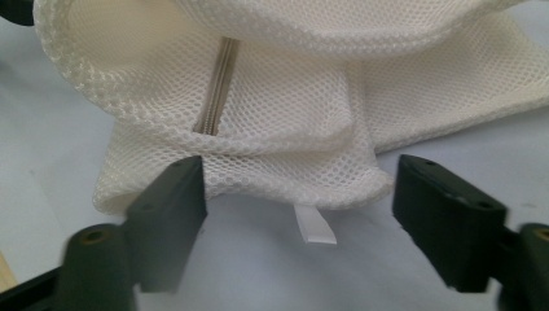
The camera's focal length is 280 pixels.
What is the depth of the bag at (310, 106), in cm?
15.2
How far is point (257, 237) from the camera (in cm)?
15.0
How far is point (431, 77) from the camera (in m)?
0.181
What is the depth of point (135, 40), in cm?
14.4
